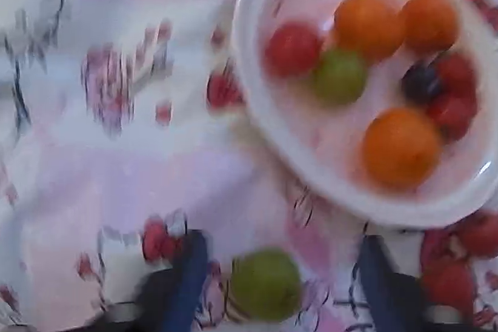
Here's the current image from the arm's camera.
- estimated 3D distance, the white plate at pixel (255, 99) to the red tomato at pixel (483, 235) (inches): 6
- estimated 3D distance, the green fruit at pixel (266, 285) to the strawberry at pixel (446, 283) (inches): 4
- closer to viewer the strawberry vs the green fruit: green fruit
